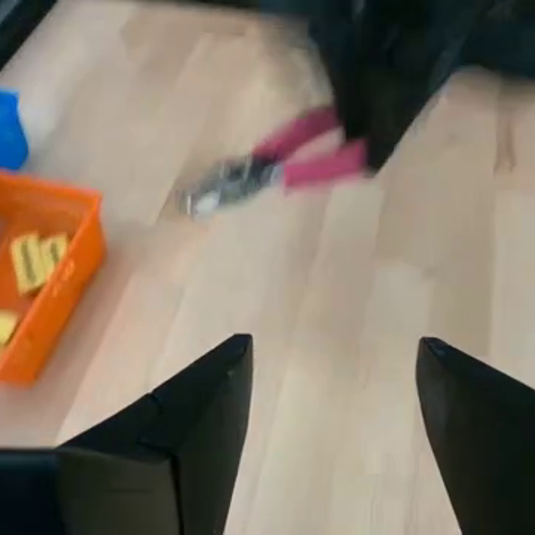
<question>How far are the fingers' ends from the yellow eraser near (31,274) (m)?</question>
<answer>0.343 meters</answer>
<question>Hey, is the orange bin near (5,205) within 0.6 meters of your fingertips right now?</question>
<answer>yes</answer>
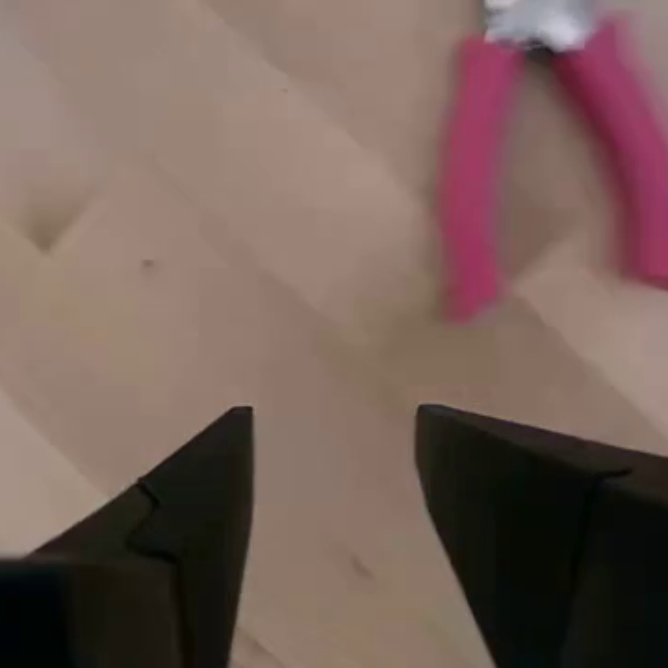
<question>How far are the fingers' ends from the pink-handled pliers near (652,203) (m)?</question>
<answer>0.120 meters</answer>
